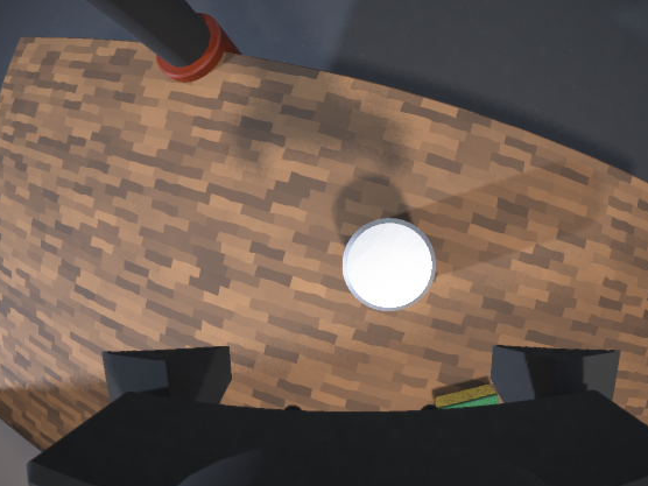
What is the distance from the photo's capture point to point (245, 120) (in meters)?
0.416

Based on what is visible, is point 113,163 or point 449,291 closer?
point 449,291

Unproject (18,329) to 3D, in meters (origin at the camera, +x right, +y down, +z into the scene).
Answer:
(-0.506, 0.142, 0.483)

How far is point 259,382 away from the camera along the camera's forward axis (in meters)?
0.427

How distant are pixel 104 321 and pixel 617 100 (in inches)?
56.50

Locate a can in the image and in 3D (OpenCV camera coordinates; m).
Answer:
(388, 265), at (0.050, 0.017, 0.293)

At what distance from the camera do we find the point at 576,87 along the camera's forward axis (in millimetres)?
941

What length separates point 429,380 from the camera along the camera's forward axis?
40.1 cm

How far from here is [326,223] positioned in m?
0.409

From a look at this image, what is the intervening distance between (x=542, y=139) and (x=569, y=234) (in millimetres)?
114

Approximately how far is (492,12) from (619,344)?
1057mm

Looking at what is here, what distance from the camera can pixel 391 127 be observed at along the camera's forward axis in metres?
0.395

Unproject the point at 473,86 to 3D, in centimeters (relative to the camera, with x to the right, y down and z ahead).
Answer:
(42.7, -45.5, 98.9)

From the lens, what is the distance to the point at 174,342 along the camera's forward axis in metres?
0.439

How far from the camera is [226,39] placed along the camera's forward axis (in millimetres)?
421

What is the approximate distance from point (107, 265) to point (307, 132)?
0.306 meters
